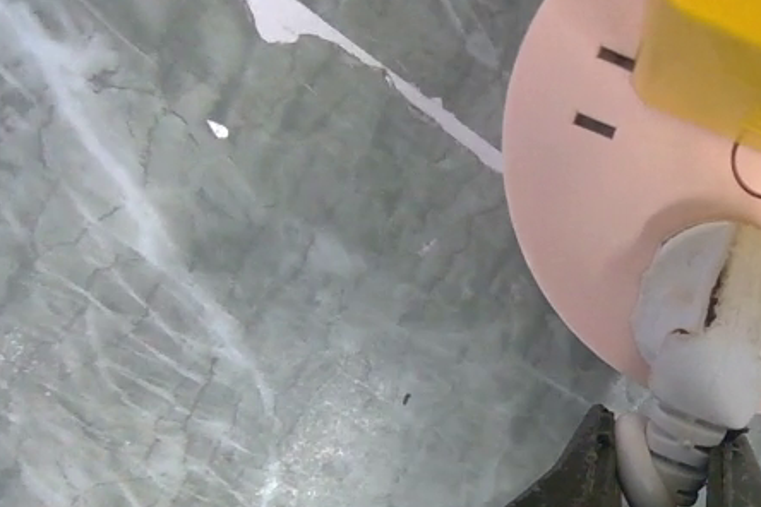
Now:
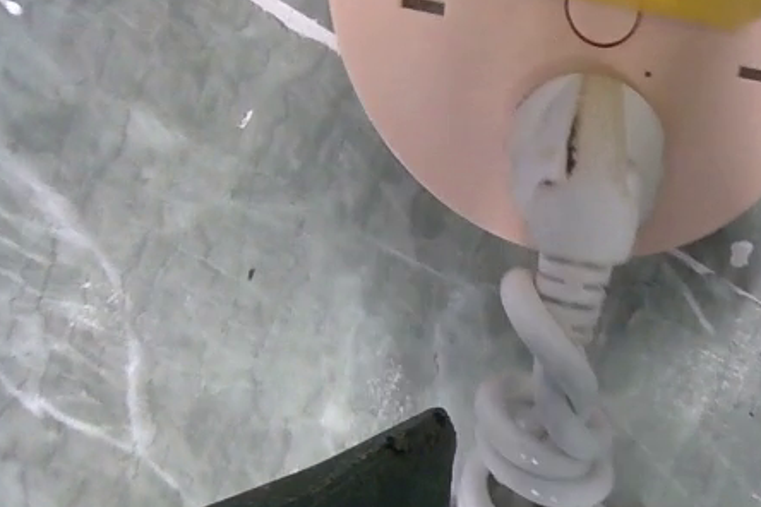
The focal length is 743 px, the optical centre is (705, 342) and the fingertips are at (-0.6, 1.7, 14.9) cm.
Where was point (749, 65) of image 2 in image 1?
out of view
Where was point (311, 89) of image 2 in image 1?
[495, 222]
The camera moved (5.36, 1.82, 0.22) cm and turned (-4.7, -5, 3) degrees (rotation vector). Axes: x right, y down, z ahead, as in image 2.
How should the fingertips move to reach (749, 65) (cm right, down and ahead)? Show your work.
Match in image 1: out of view, so can't triangulate
Depth ~ 15.1 cm
Right of the camera = (x - centre x) * depth / focal length = (749 - 705) * 15.1 / 743 = 0.9 cm
Down from the camera = (y - centre y) * depth / focal length = (65 - 342) * 15.1 / 743 = -5.6 cm
From the fingertips = (right, down, depth) - fingertips = (0.9, -5.6, 15.1) - (-0.6, 1.7, 14.9) = (1.5, -7.3, 0.2) cm
Is that point where the fingertips would close? no
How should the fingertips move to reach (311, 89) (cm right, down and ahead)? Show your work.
Match in image 1: (495, 222)
Lens distortion: small
Corrected for the turn = (495, 222) rotated by (4.7, 5, -3) degrees = (553, 171)
Disparity in x = 553 - 311 = 242 px
Pixels from centre = 553 - 705 = -152 px
Depth = (focal length * move right - pixels from centre * move ahead) / disparity = (743 * 5.36 - (-152) * 0.22) / 242 = (3982.48 - (-33.44)) / 242 = 4015.92 / 242 = 16.6 cm
Right of the camera = (x - centre x) * depth / focal length = (311 - 705) * 16.6 / 743 = -8.8 cm
Down from the camera = (y - centre y) * depth / focal length = (89 - 342) * 16.6 / 743 = -5.7 cm
From the fingertips = (right, down, depth) - fingertips = (-8.8, -5.7, 16.6) - (-0.6, 1.7, 14.9) = (-8.2, -7.4, 1.7) cm
Is that point where the fingertips would close? no
